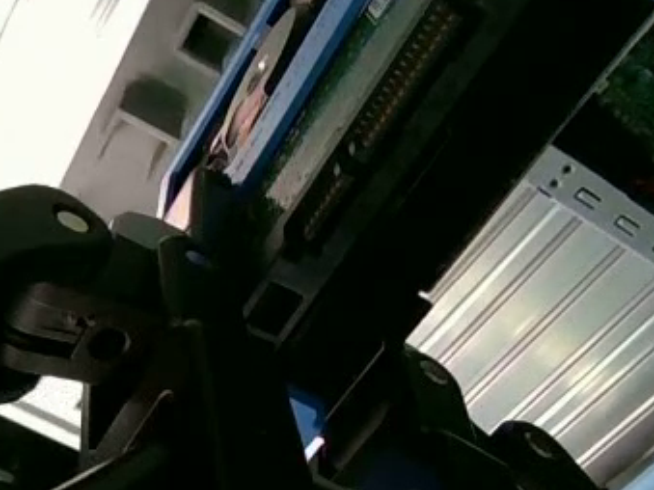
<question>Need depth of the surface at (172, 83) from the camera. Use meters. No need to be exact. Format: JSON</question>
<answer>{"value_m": 0.44}</answer>
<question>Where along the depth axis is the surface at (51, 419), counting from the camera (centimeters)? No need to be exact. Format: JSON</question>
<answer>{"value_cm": 55}</answer>
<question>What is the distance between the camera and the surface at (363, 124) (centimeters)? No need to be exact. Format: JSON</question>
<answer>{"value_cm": 12}</answer>
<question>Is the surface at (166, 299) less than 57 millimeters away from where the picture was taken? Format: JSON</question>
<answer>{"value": false}</answer>
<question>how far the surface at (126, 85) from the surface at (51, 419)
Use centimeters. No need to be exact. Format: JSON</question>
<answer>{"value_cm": 27}</answer>
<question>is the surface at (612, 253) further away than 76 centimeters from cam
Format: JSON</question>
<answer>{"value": false}</answer>
